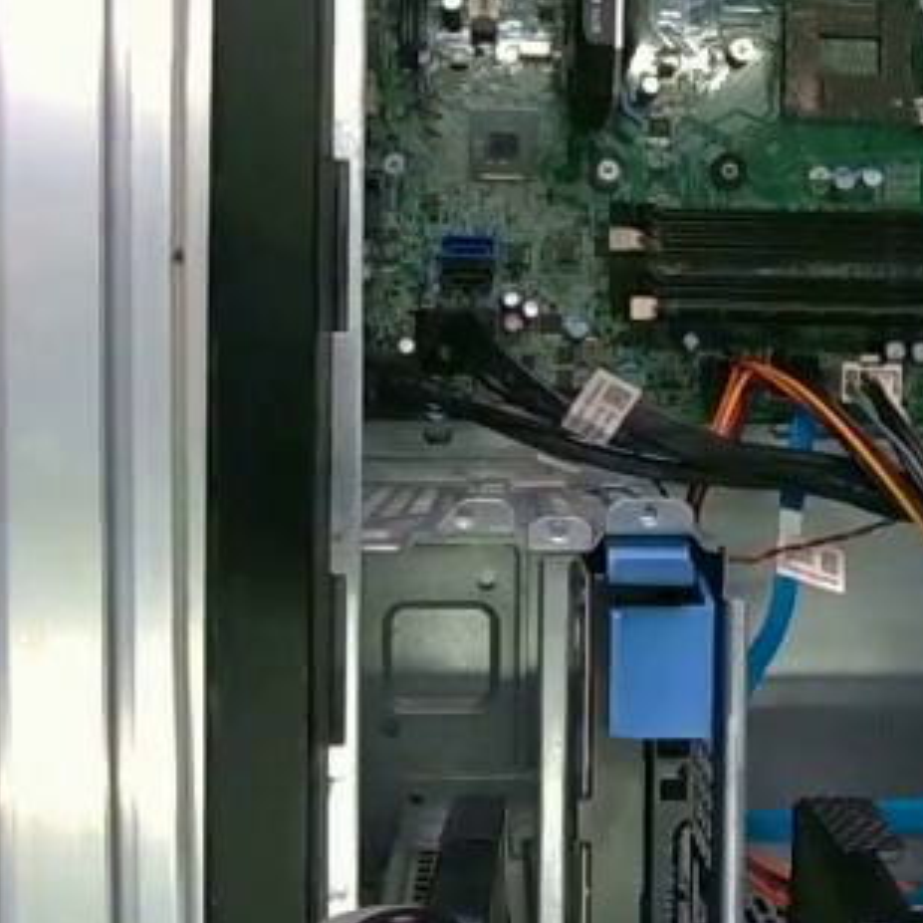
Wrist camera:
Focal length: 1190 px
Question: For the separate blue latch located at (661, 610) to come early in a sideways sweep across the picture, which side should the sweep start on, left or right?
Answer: Right.

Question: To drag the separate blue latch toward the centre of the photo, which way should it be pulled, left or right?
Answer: Left.

